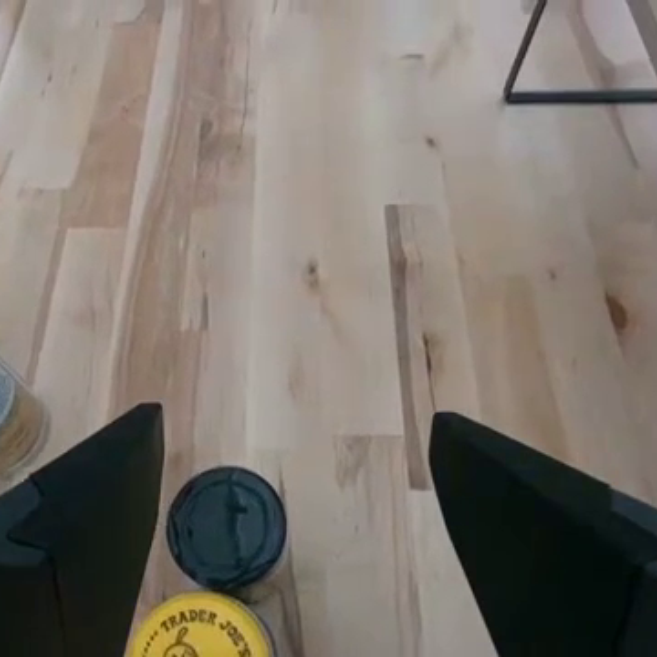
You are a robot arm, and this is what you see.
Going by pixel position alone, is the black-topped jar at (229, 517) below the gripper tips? yes
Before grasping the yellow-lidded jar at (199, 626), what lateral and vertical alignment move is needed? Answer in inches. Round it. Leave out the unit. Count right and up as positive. (-1, -4)
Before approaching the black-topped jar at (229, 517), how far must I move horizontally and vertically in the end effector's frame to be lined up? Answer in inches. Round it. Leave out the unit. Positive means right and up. (-1, -3)
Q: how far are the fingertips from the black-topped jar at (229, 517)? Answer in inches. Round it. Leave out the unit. 5
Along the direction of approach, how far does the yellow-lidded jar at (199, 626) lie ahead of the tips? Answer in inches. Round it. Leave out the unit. 2
